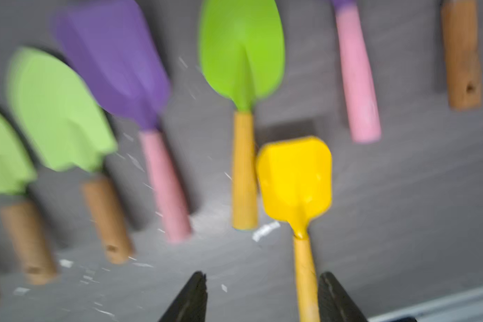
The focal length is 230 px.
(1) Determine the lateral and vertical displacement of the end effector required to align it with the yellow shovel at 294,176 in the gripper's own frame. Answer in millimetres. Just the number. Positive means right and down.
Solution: +23, +24
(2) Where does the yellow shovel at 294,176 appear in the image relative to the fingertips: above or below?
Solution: above
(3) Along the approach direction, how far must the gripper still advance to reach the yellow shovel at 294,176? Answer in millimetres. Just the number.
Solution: 110
